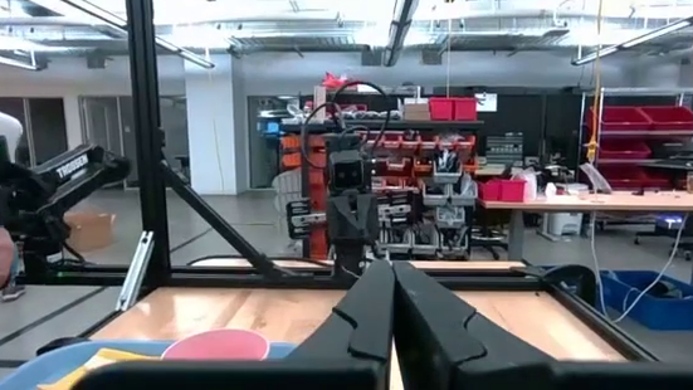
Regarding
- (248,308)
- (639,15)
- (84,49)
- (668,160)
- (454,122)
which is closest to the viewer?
(248,308)

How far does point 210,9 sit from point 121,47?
1.358 metres

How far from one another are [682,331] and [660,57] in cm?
364.4

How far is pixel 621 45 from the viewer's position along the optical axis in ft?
14.730

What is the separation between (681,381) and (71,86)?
6.117 metres

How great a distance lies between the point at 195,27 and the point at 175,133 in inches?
50.67

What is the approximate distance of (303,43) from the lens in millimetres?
4902

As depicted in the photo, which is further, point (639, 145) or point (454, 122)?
point (639, 145)

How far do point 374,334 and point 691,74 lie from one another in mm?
6073

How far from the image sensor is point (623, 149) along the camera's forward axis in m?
3.881

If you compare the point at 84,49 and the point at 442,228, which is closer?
the point at 442,228

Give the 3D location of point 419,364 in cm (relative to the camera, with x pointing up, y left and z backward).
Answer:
(-3.1, -1.4, -7.5)

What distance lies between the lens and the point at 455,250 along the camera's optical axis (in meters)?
2.343

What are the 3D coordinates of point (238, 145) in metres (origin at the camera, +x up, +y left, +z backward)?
(0.617, 1.354, -5.147)

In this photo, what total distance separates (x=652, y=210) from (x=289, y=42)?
158.13 inches

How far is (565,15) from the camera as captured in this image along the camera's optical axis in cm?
425.0

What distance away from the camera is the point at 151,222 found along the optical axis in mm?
742

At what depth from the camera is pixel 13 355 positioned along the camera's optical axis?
2039mm

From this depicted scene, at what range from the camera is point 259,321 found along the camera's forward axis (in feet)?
2.031

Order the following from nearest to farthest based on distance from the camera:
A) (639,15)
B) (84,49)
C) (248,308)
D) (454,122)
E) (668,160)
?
(248,308), (454,122), (668,160), (639,15), (84,49)

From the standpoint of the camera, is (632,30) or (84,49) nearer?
(632,30)

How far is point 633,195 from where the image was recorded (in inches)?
101.37

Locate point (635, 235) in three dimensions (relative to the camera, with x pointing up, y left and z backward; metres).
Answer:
(-0.407, -2.864, -3.993)
